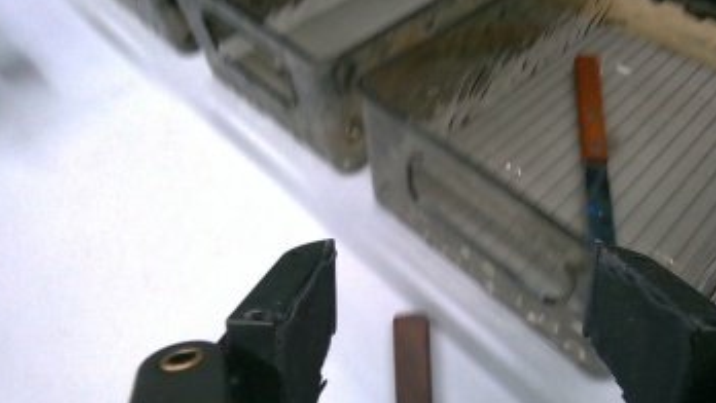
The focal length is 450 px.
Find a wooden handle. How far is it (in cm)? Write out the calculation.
Location: (410, 325)
Edges: (398, 401), (431, 400)
Apparent span = √((431 − 398)² + (401 − 400)²) = 33 px
Physical span ≈ 1.4 cm
Distance from the camera = focal length × physical span ÷ apparent span = 450 × 1.4 ÷ 33 = 19.1 cm
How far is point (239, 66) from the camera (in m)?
0.272
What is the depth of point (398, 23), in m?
0.215
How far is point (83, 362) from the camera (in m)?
0.203
